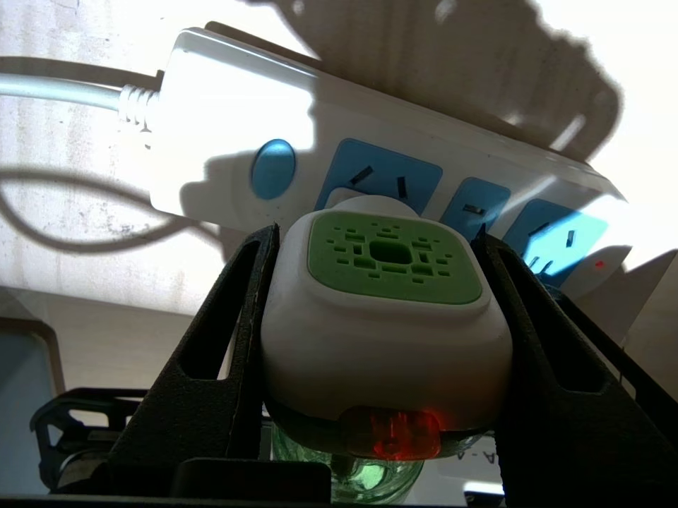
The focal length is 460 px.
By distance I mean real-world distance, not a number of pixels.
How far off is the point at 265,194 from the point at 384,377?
0.09 meters

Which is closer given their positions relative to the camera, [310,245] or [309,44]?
[310,245]

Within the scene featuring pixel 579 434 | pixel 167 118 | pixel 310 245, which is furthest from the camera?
pixel 167 118

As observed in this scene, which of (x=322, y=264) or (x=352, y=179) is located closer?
(x=322, y=264)

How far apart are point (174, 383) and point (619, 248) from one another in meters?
0.17

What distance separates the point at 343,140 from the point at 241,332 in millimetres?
80

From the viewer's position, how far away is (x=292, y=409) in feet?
0.27

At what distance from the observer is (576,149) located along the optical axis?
0.543 feet

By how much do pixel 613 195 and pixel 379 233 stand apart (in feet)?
0.36

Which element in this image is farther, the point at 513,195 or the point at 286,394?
the point at 513,195

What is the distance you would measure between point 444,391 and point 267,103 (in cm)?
9.9

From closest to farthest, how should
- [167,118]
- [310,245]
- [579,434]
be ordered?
[579,434]
[310,245]
[167,118]

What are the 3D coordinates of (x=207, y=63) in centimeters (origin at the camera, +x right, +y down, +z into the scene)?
(-3.8, -5.5, 13.0)

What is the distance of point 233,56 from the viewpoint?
133mm

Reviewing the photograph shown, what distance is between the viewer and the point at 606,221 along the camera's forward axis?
16.3cm

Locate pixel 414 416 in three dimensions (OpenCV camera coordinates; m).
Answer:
(0.013, 0.029, 0.079)

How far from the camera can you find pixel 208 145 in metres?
0.14

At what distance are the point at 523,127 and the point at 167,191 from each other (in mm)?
125

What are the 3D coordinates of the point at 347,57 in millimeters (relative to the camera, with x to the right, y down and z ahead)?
(3, -63, 146)

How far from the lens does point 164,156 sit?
14.5cm

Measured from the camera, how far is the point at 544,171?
0.497 feet

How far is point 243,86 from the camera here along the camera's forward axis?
134mm

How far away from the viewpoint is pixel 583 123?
16.0cm
